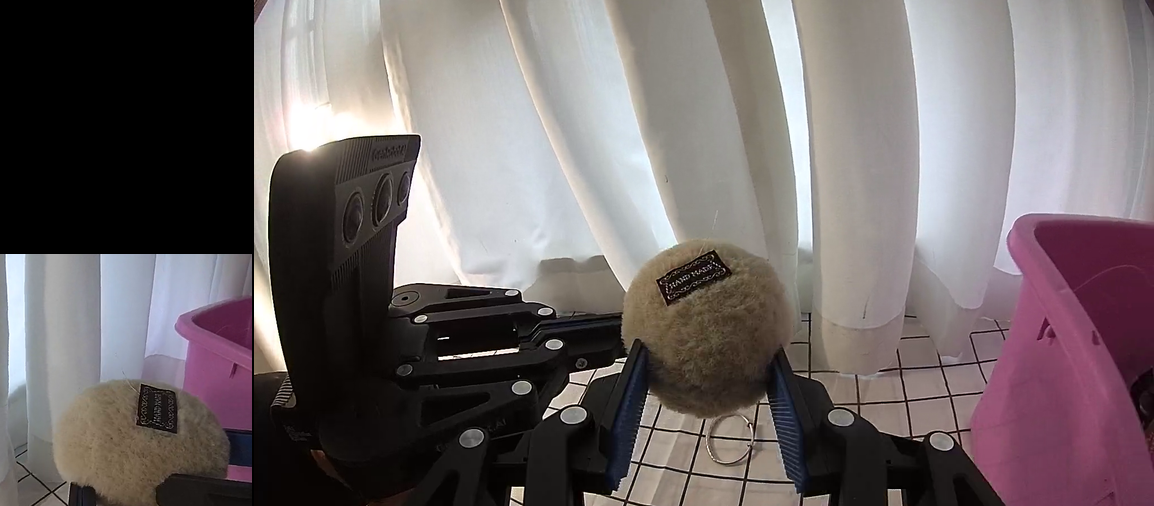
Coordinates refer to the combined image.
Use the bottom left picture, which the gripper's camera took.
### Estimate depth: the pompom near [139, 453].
10.4 cm

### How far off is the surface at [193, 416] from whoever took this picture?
11.7 cm

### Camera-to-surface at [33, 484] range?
32.5 cm

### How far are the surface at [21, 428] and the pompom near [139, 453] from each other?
29.0 cm

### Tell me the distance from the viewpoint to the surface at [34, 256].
20.8 cm

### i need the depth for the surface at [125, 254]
30.7 cm

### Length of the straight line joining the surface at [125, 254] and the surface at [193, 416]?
24.5 cm

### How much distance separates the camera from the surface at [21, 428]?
35.8 cm

